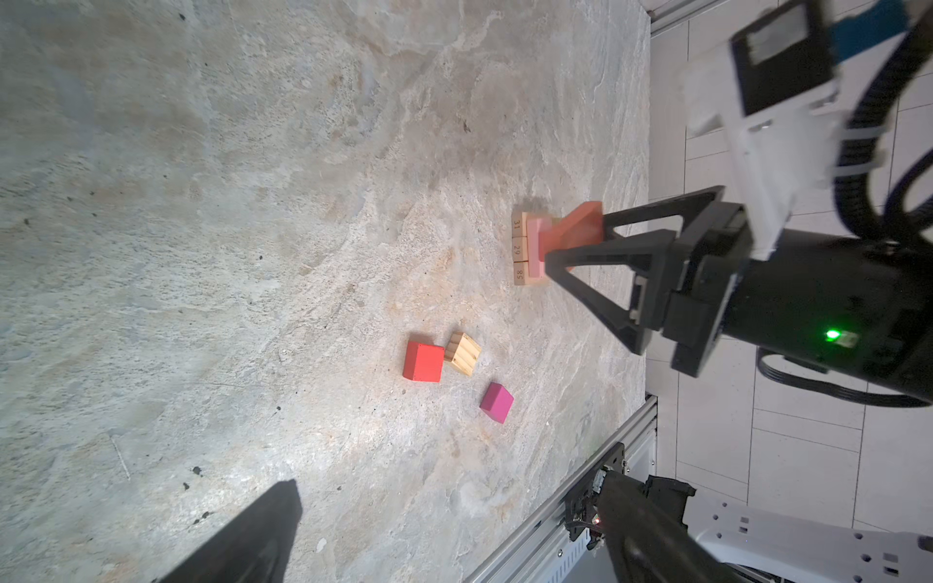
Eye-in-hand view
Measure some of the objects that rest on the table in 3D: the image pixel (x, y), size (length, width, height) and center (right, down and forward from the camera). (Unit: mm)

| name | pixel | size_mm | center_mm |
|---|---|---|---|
| red cube | [423, 362] | [29, 29, 16] | [-38, 58, 278] |

